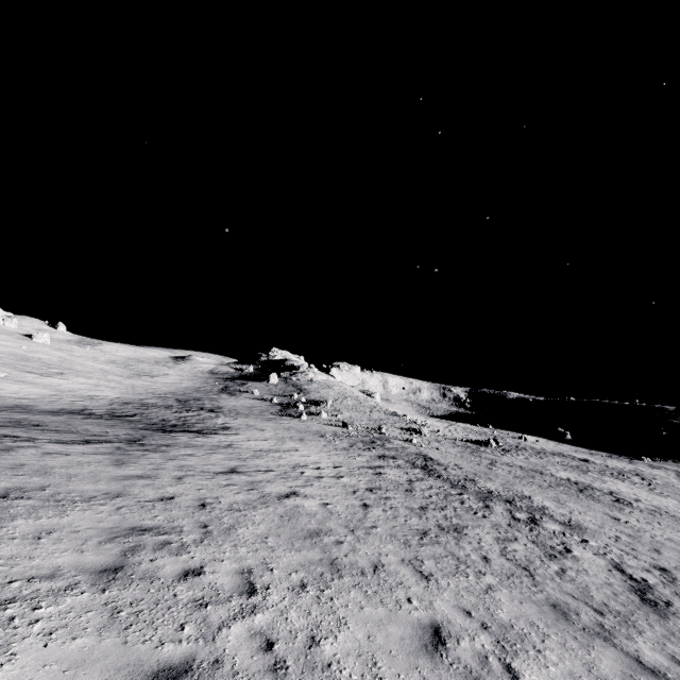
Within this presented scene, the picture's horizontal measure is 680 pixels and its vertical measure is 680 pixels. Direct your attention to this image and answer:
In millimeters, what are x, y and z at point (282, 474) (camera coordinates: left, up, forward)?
(2616, -6072, 15359)

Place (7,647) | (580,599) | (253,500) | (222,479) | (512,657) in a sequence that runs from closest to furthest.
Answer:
1. (7,647)
2. (512,657)
3. (580,599)
4. (253,500)
5. (222,479)

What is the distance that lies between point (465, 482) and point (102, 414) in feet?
96.2

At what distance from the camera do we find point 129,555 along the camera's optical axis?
591cm

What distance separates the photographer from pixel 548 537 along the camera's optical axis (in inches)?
537

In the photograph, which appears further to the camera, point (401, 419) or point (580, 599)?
point (401, 419)

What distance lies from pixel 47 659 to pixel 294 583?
3680mm

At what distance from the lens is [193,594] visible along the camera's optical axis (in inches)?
204

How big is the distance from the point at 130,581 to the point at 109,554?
100 cm

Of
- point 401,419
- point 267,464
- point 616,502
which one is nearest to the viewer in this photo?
point 267,464

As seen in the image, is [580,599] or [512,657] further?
[580,599]

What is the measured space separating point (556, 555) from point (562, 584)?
2.92m

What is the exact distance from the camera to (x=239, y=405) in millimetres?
57125

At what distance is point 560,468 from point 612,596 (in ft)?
132

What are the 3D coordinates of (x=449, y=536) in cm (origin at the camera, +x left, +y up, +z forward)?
(-369, -658, 1141)

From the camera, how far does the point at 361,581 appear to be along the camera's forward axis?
6.85 meters

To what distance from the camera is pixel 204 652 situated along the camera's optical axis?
13.3 ft

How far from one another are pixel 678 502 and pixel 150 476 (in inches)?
1739

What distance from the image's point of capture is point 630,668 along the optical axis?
5855mm

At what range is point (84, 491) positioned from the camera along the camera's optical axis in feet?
27.7

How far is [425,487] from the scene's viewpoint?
1897cm

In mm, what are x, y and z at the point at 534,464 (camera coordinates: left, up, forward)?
(-23923, -15319, 41719)

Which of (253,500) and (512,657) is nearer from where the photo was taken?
(512,657)
